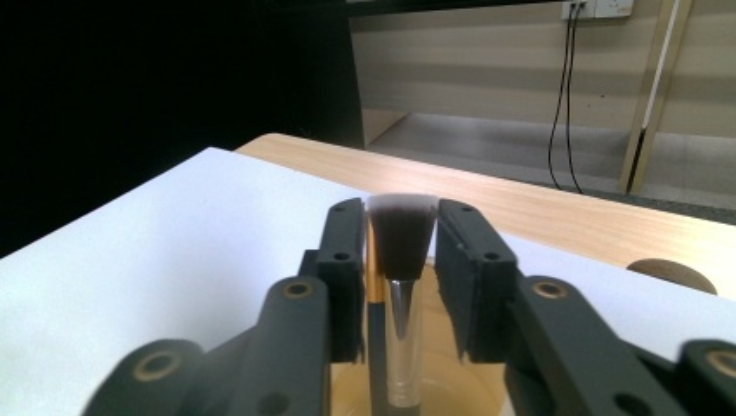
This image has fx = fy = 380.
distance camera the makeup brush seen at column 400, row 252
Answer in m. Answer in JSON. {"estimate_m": 0.093}
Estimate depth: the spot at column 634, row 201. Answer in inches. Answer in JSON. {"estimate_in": 52.1}
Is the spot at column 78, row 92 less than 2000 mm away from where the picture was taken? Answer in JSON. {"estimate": true}
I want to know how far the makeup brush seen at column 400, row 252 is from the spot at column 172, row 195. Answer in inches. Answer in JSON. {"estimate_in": 16.8}
